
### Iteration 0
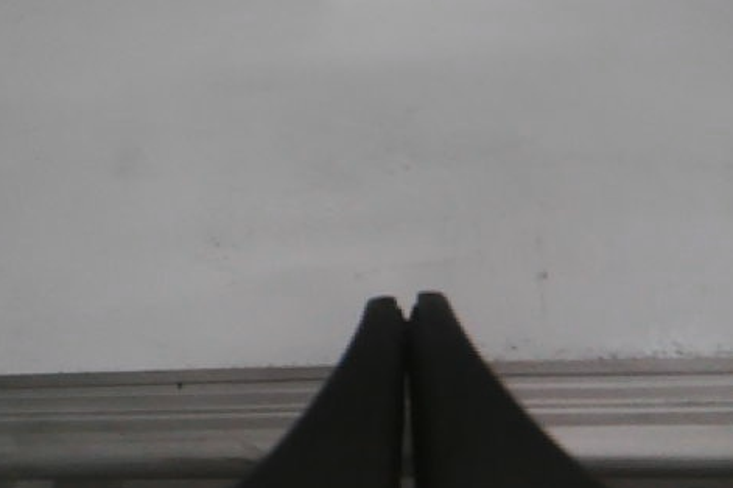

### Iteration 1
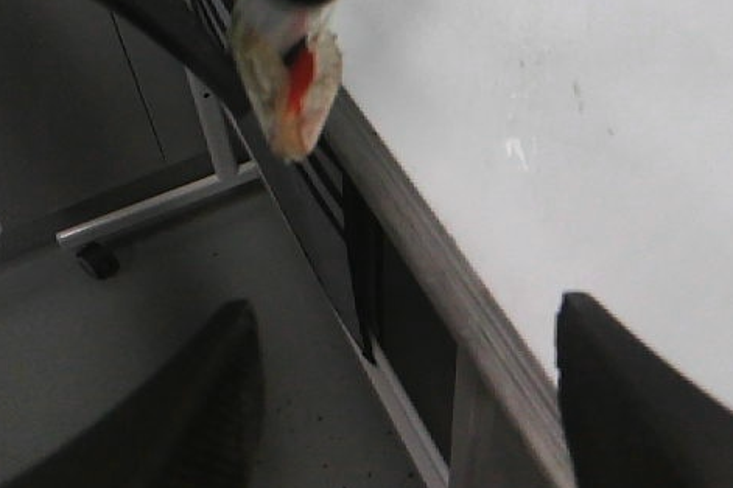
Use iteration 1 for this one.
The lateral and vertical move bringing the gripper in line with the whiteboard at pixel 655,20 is 8 cm right and 2 cm up.
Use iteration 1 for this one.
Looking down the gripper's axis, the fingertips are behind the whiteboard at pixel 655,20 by 15 cm.
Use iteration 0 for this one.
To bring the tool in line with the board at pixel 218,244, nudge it left.
